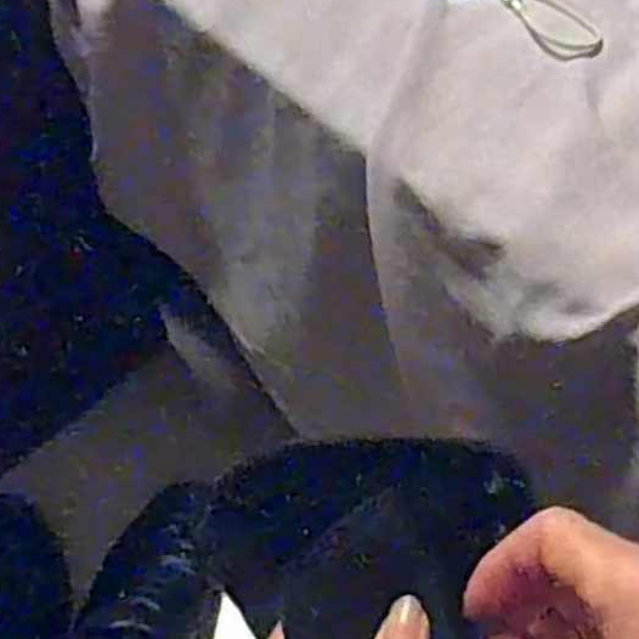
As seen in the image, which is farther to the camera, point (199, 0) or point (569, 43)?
point (199, 0)

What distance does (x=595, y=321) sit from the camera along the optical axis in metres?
0.468

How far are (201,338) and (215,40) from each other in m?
0.307

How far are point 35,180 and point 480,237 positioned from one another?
45.5 cm

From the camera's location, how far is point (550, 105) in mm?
508

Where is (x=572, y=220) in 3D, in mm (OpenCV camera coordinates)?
(129, -50, 478)

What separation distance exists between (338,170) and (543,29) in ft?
0.462

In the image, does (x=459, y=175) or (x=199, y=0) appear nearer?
(x=459, y=175)

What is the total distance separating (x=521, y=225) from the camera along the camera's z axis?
0.487 meters

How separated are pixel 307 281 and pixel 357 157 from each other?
5.20 inches

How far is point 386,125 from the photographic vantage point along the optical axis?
0.534 m

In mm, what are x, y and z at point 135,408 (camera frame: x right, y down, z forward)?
(-159, 77, 853)

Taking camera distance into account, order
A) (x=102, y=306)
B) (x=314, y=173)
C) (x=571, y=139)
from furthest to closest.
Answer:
(x=102, y=306) → (x=314, y=173) → (x=571, y=139)

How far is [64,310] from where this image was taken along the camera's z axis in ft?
2.760

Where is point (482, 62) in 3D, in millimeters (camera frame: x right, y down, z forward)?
(91, -144, 528)

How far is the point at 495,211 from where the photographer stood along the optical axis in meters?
0.495

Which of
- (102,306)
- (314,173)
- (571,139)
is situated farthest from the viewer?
(102,306)

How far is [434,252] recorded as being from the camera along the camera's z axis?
53.6 centimetres

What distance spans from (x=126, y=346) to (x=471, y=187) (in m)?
0.429

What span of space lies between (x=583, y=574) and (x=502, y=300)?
238 millimetres

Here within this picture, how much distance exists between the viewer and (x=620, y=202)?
1.561 ft

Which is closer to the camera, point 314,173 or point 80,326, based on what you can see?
point 314,173

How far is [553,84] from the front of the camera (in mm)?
512
